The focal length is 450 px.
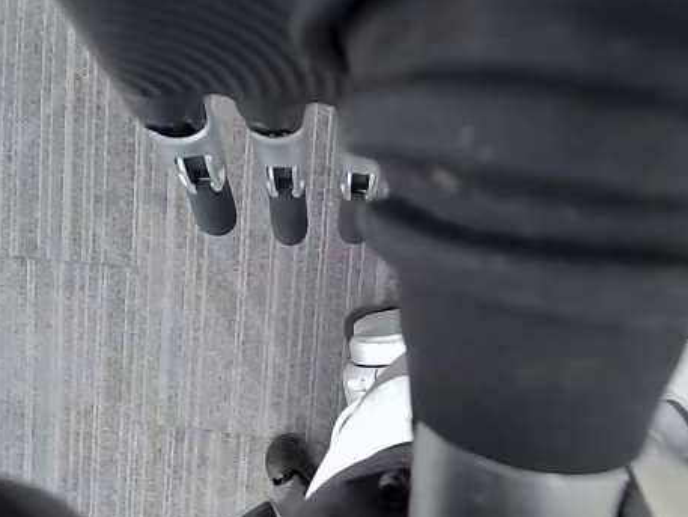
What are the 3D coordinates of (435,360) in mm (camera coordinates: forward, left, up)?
(67, -14, -15)

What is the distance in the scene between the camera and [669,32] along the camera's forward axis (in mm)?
57

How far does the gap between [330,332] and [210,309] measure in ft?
0.565

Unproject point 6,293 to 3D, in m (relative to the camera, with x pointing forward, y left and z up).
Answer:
(0.716, 0.485, -0.052)

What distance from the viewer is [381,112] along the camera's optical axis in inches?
2.67

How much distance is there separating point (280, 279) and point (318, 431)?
22.0 cm

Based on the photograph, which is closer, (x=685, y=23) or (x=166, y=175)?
(x=685, y=23)

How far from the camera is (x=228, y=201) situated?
0.180m

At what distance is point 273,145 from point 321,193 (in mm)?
485

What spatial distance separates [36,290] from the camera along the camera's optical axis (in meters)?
0.704

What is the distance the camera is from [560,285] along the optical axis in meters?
0.056

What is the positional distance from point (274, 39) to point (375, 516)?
0.308ft

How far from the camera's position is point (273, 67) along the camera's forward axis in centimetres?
8.9

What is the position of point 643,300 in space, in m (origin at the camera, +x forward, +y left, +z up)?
(0.054, -0.038, -0.005)

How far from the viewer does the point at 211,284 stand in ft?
2.156

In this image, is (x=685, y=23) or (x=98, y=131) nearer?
(x=685, y=23)

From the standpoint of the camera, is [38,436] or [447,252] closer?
[447,252]

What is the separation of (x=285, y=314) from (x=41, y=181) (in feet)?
1.272

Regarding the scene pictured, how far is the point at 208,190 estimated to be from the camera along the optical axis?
0.162 metres

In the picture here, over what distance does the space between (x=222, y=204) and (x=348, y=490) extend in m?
0.112

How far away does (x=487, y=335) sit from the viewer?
0.061 meters
